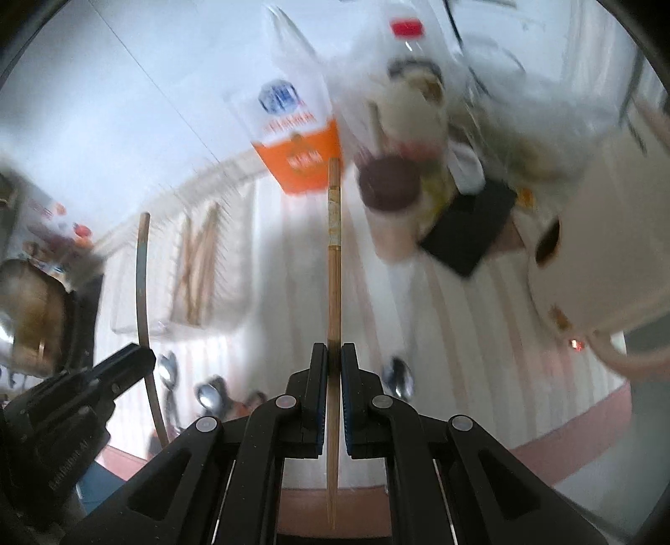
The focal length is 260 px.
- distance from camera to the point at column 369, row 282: 11 in.
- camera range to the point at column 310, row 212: 13 in.
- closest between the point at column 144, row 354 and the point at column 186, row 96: The point at column 144, row 354.
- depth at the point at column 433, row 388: 9 in.
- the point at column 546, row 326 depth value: 9 in.
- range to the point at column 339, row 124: 10 in.
